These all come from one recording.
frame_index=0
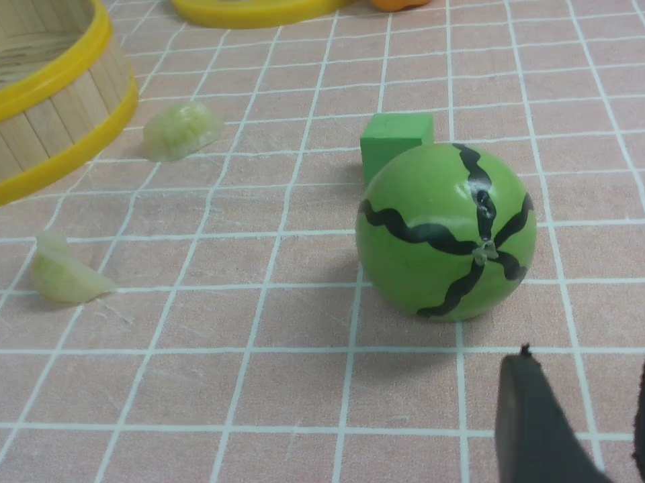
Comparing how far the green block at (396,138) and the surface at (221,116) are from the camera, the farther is the surface at (221,116).
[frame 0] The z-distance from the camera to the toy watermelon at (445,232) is 22.8 cm.
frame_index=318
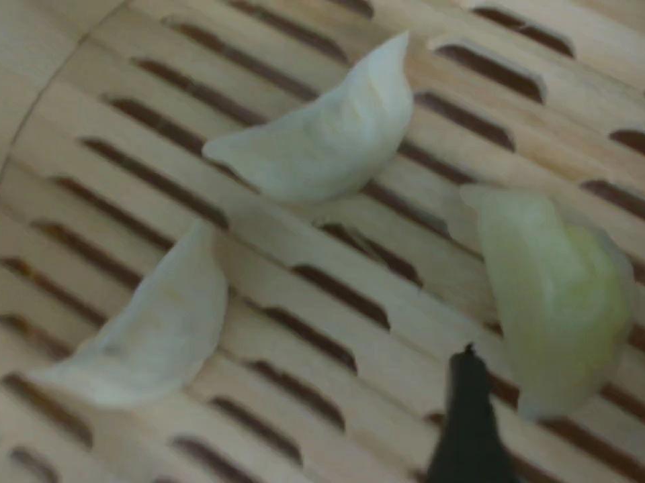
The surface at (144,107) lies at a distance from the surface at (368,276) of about 8.5 cm.
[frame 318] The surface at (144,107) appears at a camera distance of 18.6 cm.
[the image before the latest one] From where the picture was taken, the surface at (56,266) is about 31.6 cm away.
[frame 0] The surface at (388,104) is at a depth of 42.3 cm.
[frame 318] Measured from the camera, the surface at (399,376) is 15.8 cm away.
